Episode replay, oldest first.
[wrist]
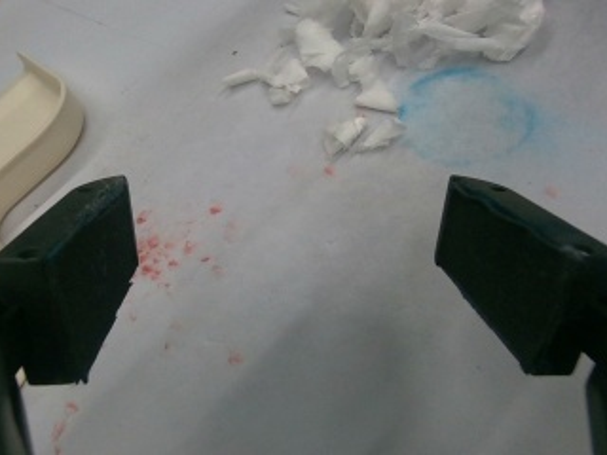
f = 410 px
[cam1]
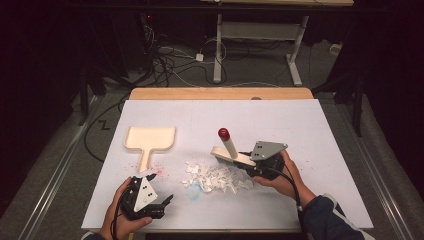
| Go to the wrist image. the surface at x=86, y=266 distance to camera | 3.1 inches. |
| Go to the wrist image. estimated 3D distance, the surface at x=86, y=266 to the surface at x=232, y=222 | 3.1 inches. |
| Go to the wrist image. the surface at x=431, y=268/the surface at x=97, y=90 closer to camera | The surface at x=431, y=268. |
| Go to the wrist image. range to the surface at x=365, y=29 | 7.4 inches. |
